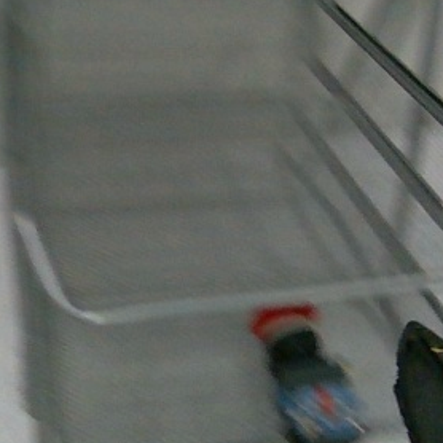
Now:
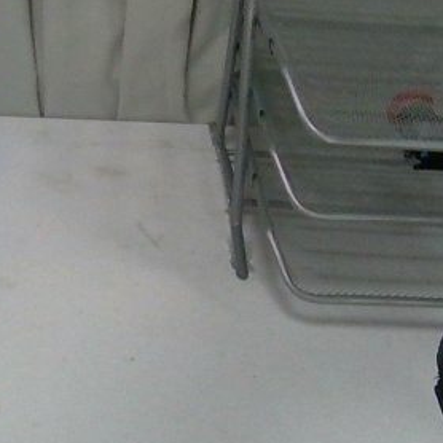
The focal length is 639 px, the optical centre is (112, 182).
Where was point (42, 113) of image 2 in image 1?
out of view
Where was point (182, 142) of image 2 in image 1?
out of view
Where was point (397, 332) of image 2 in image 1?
out of view
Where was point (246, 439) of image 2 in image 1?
out of view
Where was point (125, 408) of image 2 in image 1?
out of view
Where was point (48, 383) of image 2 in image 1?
out of view
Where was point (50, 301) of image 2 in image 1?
out of view
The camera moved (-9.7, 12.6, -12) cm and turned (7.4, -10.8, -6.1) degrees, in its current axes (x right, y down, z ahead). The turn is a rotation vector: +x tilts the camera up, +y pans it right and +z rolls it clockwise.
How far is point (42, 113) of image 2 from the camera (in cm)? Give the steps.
Match in image 1: out of view, so can't triangulate
Depth ≈ 75.3 cm
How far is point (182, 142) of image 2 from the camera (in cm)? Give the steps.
Match in image 1: out of view, so can't triangulate
Depth ≈ 71.7 cm
